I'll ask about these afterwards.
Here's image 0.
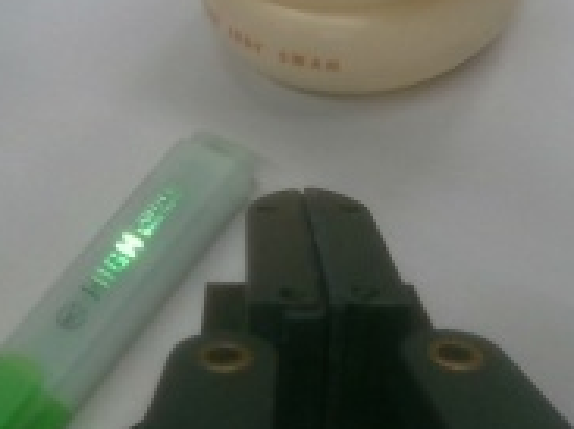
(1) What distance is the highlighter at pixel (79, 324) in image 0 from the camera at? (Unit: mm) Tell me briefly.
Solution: Looks like 156 mm.
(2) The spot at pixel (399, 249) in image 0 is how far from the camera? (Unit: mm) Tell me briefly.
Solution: 176 mm, roughly.
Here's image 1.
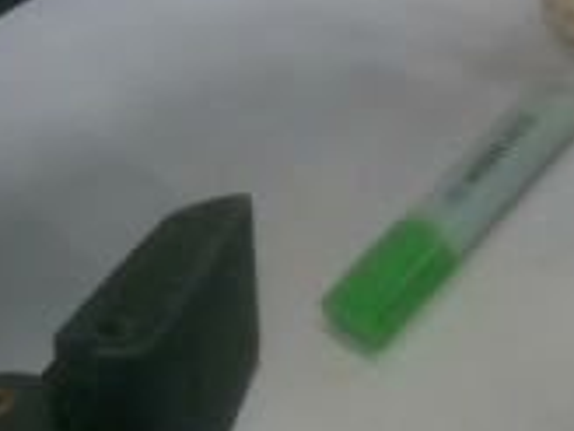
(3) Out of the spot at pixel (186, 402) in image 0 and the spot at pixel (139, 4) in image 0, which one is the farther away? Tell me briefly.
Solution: The more distant is the spot at pixel (139, 4) in image 0.
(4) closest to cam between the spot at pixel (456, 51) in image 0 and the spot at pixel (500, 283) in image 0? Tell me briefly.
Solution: The nearer one is the spot at pixel (500, 283) in image 0.
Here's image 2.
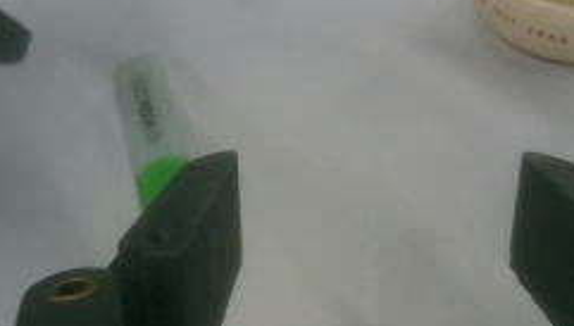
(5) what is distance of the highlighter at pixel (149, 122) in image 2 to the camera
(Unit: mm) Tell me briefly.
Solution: It's 248 mm away.
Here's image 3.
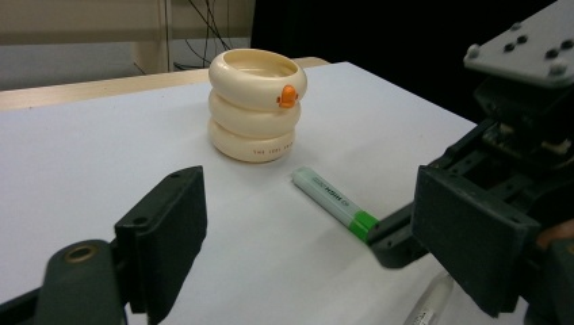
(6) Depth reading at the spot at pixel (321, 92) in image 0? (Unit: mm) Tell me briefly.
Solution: Looks like 211 mm.
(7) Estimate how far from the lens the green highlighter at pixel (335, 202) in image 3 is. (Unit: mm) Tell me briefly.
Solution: Looks like 284 mm.
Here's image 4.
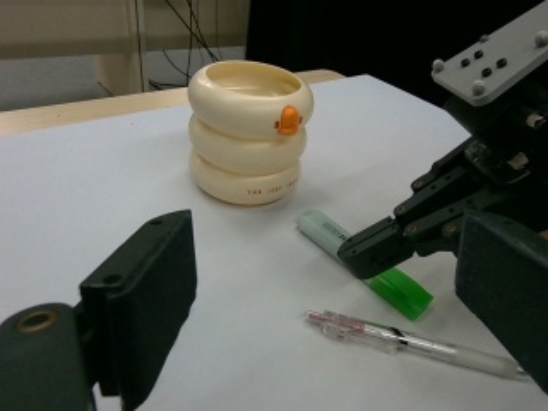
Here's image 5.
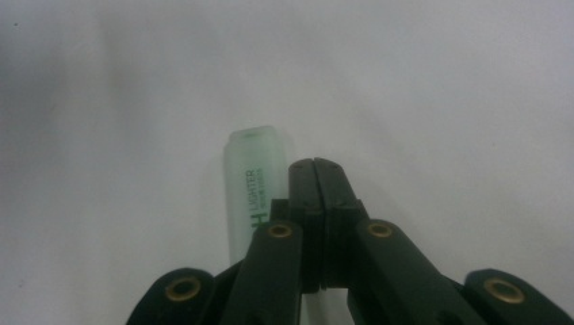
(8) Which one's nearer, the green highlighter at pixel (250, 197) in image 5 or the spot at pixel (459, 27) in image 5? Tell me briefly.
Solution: the green highlighter at pixel (250, 197) in image 5
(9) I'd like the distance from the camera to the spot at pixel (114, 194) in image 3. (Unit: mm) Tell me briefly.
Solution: 259 mm from the camera.
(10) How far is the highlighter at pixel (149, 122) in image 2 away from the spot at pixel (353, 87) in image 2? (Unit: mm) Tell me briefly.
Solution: About 98 mm apart.
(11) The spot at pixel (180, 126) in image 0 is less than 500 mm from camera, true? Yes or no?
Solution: yes
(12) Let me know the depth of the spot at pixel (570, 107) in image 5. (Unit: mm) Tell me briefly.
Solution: The spot at pixel (570, 107) in image 5 sits about 126 mm away.
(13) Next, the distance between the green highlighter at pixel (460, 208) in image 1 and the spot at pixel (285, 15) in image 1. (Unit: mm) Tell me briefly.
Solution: Just about 198 mm.
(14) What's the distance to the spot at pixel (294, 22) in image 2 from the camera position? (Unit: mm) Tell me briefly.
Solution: Its depth is about 282 mm.
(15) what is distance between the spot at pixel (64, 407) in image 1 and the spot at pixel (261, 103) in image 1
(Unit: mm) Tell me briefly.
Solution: Best guess: 283 mm.
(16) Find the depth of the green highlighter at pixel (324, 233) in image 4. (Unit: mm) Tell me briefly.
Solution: Depth: 294 mm.
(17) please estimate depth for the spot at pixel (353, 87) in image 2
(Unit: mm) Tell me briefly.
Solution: It's 243 mm away.
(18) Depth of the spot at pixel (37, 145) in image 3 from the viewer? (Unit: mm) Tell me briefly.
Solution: The depth is 290 mm.
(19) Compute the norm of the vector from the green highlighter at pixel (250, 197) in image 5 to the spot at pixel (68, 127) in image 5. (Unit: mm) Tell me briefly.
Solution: Straight line: 113 mm.
